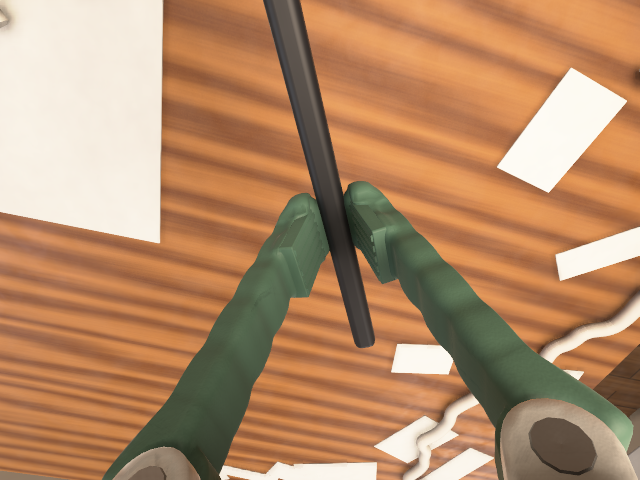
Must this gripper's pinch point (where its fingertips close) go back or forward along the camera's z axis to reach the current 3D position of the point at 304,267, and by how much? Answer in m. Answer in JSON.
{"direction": "back", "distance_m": 0.030}

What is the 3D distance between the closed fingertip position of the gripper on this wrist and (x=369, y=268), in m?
0.360

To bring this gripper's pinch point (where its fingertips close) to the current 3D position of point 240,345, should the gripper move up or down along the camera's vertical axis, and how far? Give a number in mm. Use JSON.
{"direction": "down", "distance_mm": 41}

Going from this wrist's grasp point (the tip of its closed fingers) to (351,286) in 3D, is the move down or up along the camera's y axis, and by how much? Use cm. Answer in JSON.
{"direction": "down", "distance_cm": 3.4}

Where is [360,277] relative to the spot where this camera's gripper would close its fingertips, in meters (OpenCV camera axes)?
(0.013, 0.029, 0.008)

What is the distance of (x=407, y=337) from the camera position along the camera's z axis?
0.599m

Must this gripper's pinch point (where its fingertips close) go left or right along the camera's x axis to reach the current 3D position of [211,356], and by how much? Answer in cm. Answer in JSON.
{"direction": "left", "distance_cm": 3.7}

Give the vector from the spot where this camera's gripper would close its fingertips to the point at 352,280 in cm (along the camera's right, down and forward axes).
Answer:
(0.8, 3.0, 0.6)

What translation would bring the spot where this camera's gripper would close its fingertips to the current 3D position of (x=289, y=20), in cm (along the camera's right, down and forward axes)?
(-1.8, -6.3, -5.2)

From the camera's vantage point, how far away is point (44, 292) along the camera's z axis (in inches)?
21.88

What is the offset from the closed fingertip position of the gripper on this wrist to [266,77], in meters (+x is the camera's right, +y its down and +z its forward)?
(-0.065, -0.163, 0.218)

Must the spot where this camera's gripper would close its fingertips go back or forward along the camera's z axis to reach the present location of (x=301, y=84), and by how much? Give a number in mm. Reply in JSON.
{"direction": "back", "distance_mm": 41}

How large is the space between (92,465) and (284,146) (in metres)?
0.854

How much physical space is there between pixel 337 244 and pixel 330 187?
0.094 feet

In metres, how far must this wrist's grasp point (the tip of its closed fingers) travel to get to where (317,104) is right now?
0.056

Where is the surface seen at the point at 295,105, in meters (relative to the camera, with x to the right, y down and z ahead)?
(-0.009, -0.051, 0.139)

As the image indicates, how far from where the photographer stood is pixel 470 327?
0.089 metres

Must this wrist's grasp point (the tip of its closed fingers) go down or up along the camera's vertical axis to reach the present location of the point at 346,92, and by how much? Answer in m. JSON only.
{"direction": "up", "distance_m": 0.150}

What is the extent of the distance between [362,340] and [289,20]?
15.5 cm

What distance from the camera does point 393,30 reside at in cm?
37.1
